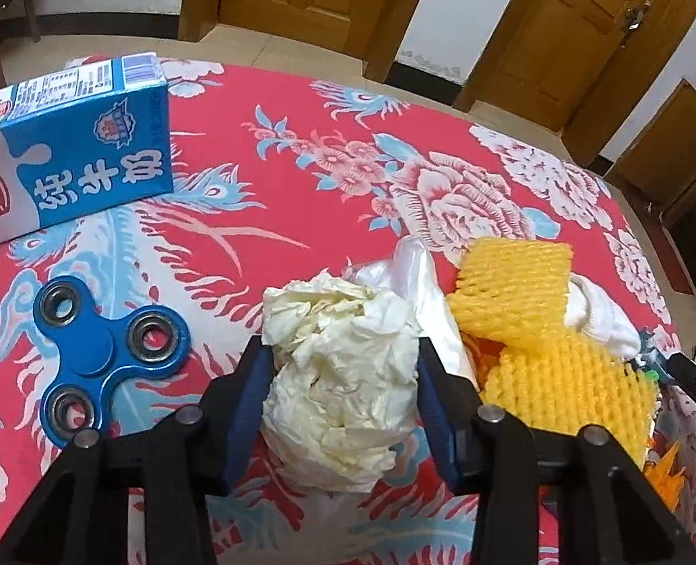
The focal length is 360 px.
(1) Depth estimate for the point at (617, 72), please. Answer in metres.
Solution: Approx. 1.387m
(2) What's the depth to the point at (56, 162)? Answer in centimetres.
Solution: Approx. 11.2cm
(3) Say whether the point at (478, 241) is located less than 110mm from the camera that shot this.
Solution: No
